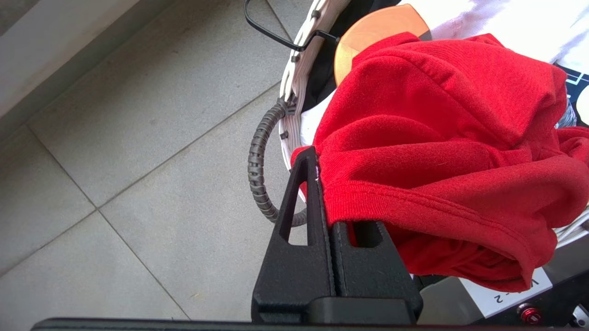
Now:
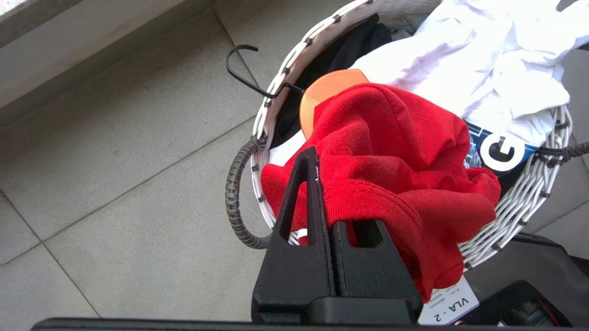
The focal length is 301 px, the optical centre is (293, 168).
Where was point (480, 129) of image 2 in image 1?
[579, 75]
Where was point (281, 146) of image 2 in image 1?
[313, 110]
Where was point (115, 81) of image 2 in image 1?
[144, 47]
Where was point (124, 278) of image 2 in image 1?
[171, 243]
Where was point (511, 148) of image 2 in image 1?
out of view
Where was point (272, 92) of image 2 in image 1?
[300, 43]
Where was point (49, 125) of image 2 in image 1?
[88, 97]
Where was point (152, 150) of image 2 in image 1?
[186, 118]
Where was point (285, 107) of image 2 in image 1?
[319, 62]
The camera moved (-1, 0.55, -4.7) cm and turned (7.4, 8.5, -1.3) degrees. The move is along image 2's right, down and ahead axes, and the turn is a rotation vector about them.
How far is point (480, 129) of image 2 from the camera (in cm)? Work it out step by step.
Same point in image 1: (579, 75)
Lens distortion: small
With the camera's turn undone = (579, 75) rotated by (-7.4, -8.5, 1.3) degrees = (499, 129)
Disparity in x = 499 - 480 = 19 px
Pixels from centre = 499 - 293 = 206 px
Depth = (focal length × move right - pixels from centre × move ahead) / disparity = (301 × (-1) - 206 × (-4.7)) / 19 = (-301 - (-968.2)) / 19 = 667.2 / 19 = 35.1 cm
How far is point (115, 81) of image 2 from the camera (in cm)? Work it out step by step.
Same point in image 1: (144, 47)
Lens distortion: small
With the camera's turn undone = (144, 47) rotated by (-7.4, -8.5, 1.3) degrees = (95, 78)
Disparity in x = 95 - 115 = -20 px
Pixels from centre = 95 - 293 = -198 px
Depth = (focal length × move right - pixels from centre × move ahead) / disparity = (301 × (-1) - (-198) × (-4.7)) / (-20) = (-301 - 930.6) / (-20) = -1231.6 / (-20) = 61.6 cm
